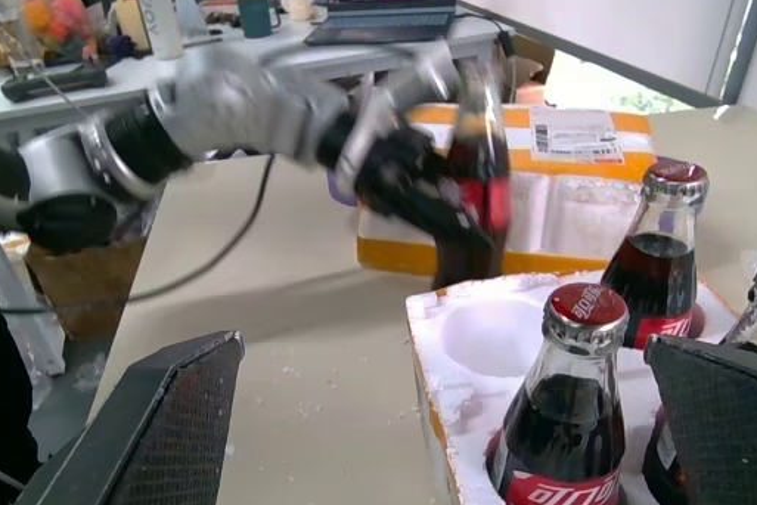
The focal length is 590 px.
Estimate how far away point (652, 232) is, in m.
0.291
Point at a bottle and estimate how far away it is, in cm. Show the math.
Pixel: (557, 452)
Opposite edges: (501, 430), (624, 427)
Span in the image = sqrt((624 - 501)^2 + (430 - 427)^2) = 123 px
Real span ≈ 4.7 cm
Depth = focal length * real span / span in the image = 590 * 4.7 / 123 = 22.5 cm
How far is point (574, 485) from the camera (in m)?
0.225
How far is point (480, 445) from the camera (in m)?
0.263
